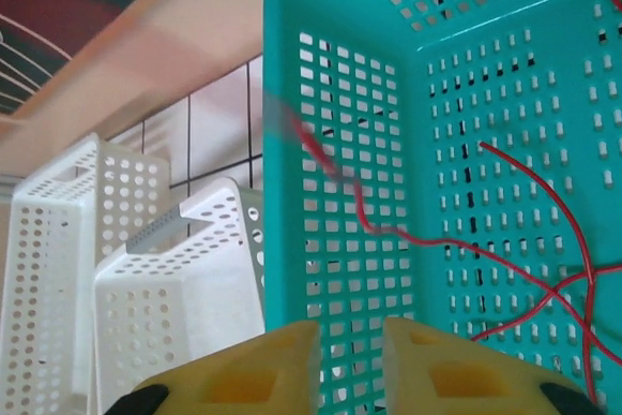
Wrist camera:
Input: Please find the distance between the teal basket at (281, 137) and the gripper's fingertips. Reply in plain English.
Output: Roughly 141 mm.
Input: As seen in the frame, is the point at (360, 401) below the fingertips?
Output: Yes.
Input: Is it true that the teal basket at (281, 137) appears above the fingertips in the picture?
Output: Yes.
